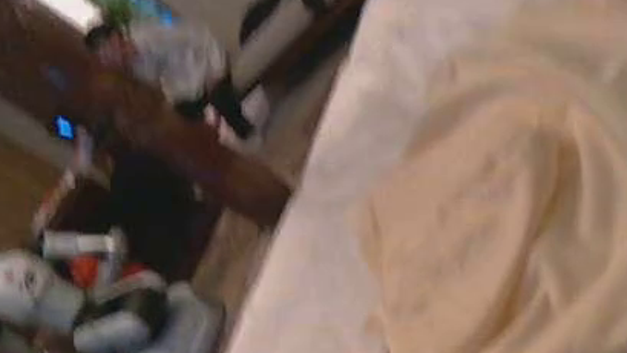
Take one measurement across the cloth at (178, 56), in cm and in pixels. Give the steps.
Real size ~ 46.0 cm
Opposite edges: (178, 25), (178, 100)
Apparent size = 100 - 25 = 75 px
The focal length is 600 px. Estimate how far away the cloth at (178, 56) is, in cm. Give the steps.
Depth = focal length * real size / apparent size = 600 * 46.0 / 75 = 368.0 cm
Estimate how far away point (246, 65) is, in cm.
376.4
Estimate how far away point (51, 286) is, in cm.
245.1
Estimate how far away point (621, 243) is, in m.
0.312
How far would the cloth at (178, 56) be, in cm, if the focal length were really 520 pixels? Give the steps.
Depth = focal length * real size / apparent size = 520 * 46.0 / 75 = 318.9 cm
